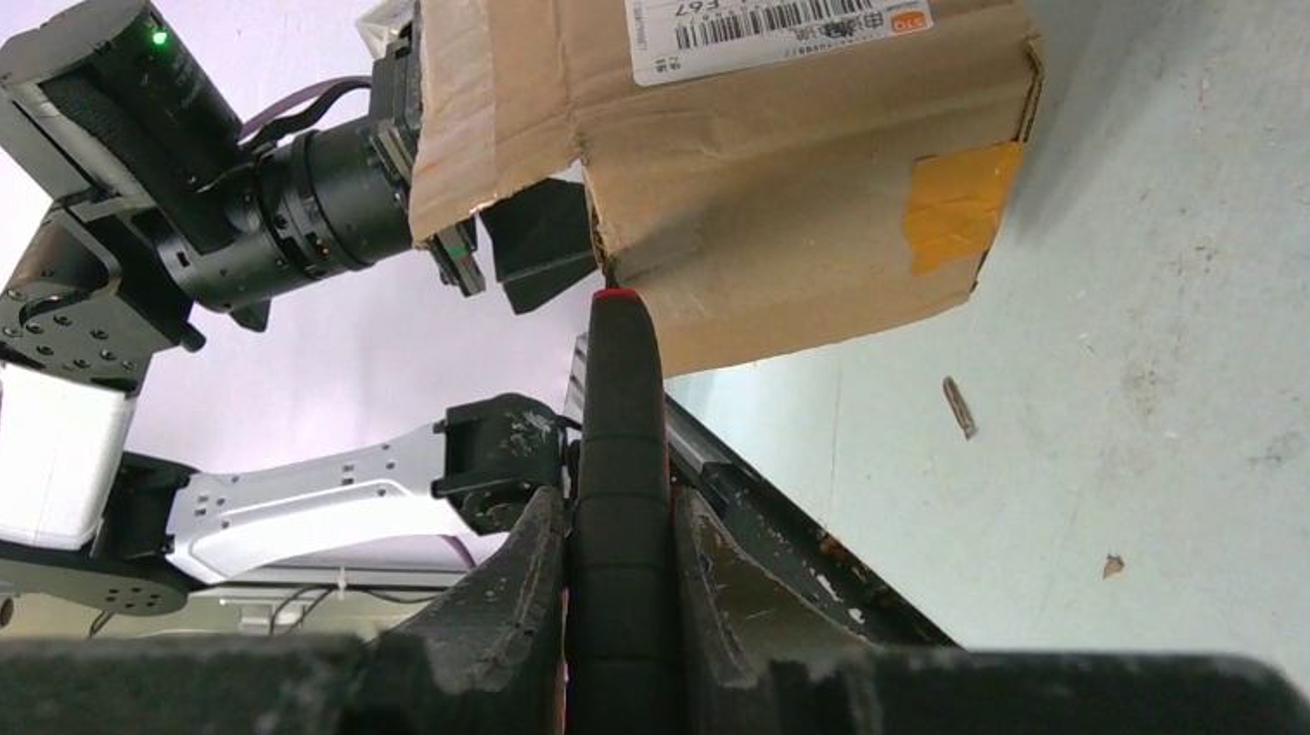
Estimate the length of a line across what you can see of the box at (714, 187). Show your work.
True size ≈ 16.0 cm
Edge pixels: (414, 187), (1009, 187)
Apparent size = 1009 - 414 = 595 px
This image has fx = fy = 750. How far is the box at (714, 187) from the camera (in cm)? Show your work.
Depth = focal length × true size / apparent size = 750 × 16.0 / 595 = 20.2 cm
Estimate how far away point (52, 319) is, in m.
0.304
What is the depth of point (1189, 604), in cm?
19.3
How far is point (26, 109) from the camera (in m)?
0.247
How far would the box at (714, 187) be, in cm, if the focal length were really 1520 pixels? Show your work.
Depth = focal length × true size / apparent size = 1520 × 16.0 / 595 = 40.9 cm
